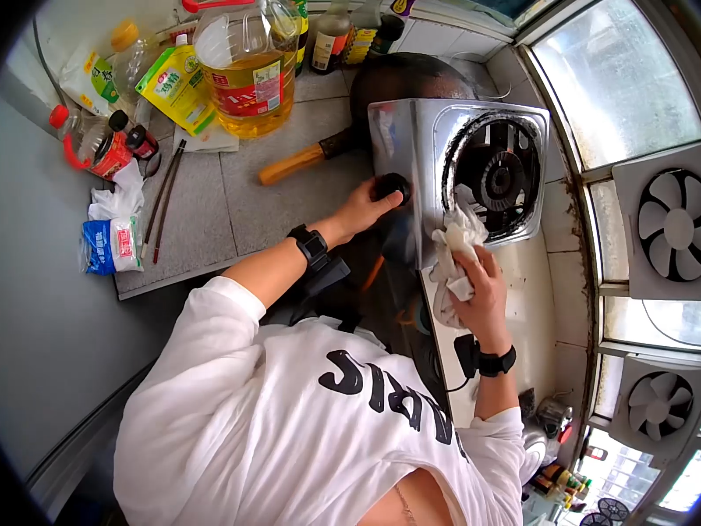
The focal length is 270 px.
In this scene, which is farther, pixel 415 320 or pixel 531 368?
pixel 531 368

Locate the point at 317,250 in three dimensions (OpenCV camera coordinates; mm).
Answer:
(-45, -17, 364)

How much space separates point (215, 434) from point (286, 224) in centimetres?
39.7

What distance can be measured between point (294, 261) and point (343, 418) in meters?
0.222

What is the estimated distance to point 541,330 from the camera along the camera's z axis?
2.393ft

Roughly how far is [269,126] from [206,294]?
0.376 m

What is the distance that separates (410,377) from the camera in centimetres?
31.8

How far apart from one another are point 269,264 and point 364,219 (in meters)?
0.149

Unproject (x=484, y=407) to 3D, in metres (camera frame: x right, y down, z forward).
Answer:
(0.196, 0.216, 0.320)

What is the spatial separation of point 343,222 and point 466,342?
0.849 ft

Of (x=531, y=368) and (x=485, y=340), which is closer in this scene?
(x=485, y=340)

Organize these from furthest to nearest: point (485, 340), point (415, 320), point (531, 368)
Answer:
point (531, 368)
point (415, 320)
point (485, 340)

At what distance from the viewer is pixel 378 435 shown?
18.8cm

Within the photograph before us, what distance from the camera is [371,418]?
204mm

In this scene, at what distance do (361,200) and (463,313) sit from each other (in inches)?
8.86

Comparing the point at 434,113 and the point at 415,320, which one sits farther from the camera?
the point at 415,320

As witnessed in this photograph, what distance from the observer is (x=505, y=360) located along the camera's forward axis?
1.012ft

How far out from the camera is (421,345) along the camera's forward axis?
0.726 metres

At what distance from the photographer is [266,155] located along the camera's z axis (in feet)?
1.547

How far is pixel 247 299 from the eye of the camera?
290mm

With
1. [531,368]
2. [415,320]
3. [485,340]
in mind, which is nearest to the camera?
[485,340]

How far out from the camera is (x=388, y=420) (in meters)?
0.211

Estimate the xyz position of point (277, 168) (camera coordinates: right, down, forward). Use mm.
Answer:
(-132, -166, 444)
